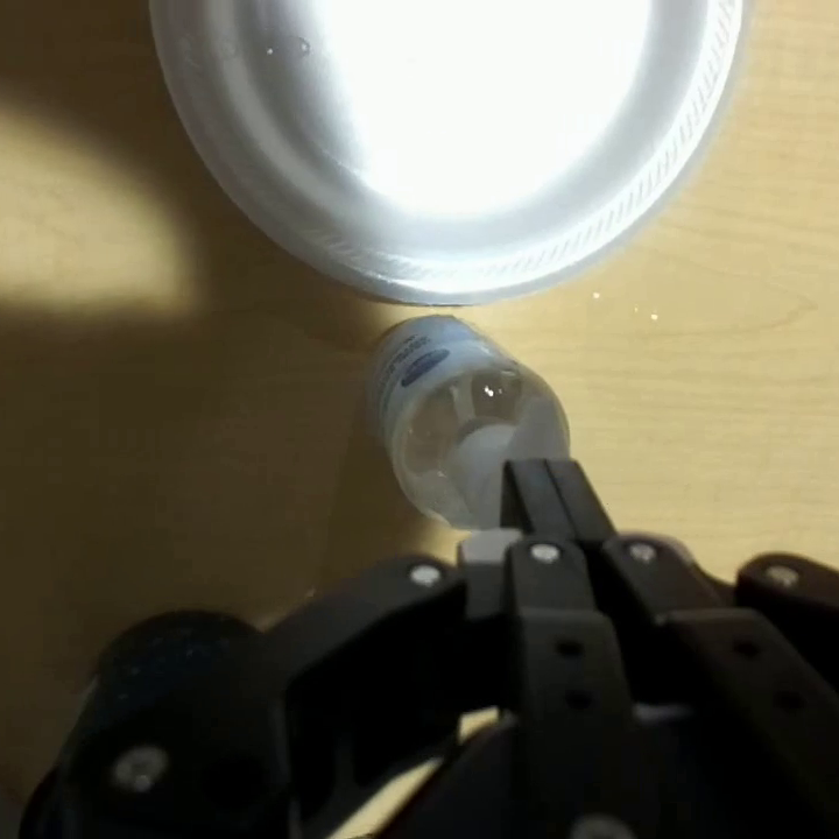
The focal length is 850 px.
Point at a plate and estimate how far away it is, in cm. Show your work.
Pixel: (238, 152)
Edges: (199, 153), (699, 153)
Apparent size = 699 - 199 = 500 px
Actual size ≈ 19.6 cm
Depth = focal length × actual size / apparent size = 850 × 19.6 / 500 = 33.3 cm
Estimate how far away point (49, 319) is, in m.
0.335
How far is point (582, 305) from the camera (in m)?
0.367
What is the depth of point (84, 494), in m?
0.357
